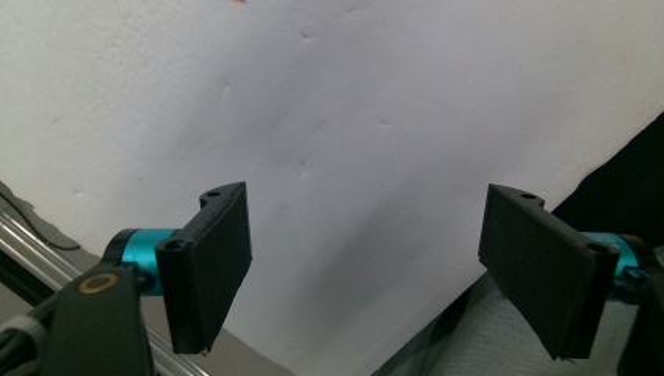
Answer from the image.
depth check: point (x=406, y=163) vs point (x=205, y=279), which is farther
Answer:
point (x=406, y=163)
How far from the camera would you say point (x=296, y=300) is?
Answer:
15.7 centimetres
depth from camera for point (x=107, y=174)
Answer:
15.5 centimetres
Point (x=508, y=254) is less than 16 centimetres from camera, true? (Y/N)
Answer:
Y
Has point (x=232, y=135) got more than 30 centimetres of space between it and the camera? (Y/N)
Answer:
N
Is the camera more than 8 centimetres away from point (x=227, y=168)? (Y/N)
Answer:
Y
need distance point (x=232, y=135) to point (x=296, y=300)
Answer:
7.9 centimetres
